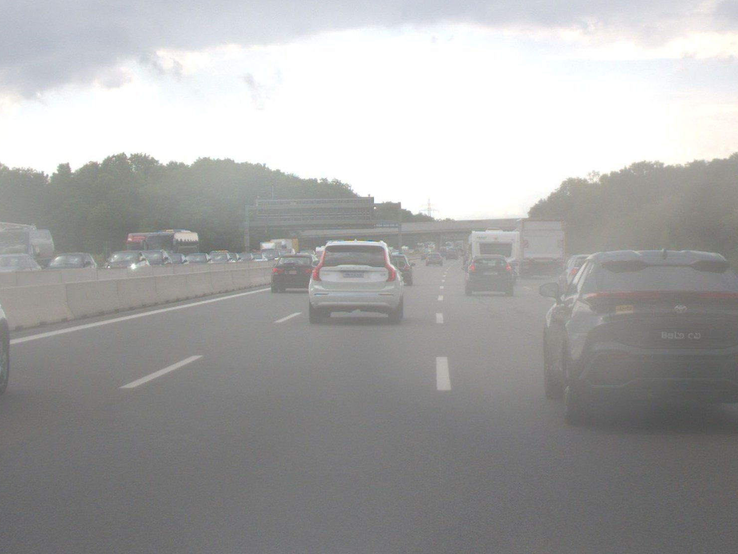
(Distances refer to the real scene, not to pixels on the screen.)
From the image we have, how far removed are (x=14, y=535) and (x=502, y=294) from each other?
1955 inches

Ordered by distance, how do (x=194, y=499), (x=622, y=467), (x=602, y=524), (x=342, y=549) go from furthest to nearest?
(x=622, y=467), (x=194, y=499), (x=602, y=524), (x=342, y=549)

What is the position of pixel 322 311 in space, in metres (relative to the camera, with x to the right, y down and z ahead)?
(-0.93, 0.68, 34.07)

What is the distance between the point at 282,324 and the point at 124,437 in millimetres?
19576

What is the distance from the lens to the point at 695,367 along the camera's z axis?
12999 mm

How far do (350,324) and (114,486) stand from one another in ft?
75.0

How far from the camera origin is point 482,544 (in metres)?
9.04

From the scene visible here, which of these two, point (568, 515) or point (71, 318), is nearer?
point (568, 515)

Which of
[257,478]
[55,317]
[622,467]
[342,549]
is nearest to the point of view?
[342,549]

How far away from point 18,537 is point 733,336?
602cm

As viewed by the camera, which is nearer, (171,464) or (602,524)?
(602,524)

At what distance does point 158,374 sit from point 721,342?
33.0 ft

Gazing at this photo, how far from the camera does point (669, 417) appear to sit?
43.6 ft

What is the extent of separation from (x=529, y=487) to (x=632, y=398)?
2166mm

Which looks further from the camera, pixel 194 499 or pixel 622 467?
pixel 622 467

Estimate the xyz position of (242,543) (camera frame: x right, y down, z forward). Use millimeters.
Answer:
(-669, 1394, 9015)

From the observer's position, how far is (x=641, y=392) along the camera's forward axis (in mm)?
13057

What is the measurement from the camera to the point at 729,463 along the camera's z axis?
1271 cm

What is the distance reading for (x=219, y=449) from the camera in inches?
521

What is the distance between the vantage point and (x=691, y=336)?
42.7ft

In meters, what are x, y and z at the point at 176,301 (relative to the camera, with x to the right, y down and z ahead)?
(-5.65, 0.71, 50.18)

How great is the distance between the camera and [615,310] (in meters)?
13.1

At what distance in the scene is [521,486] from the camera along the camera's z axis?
11334 millimetres
